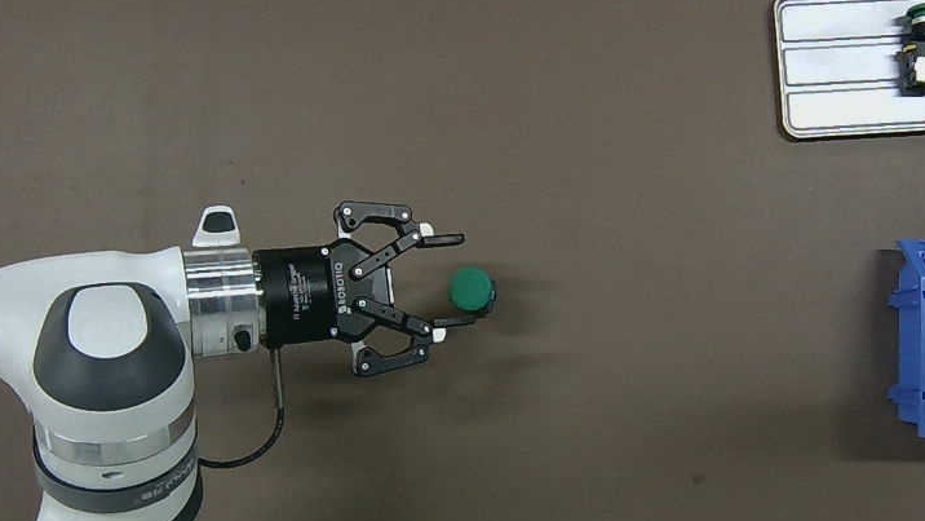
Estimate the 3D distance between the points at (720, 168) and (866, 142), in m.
0.14
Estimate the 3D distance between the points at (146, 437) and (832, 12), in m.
0.72
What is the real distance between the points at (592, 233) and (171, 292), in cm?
39.3
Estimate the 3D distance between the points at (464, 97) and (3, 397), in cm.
52.5
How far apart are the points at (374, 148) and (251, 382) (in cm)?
25.4
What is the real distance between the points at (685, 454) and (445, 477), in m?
0.23
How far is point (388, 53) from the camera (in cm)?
87.6
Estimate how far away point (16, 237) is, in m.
0.85
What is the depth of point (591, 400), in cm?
84.0
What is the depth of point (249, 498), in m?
0.84
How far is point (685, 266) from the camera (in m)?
0.85
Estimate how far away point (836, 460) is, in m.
0.84
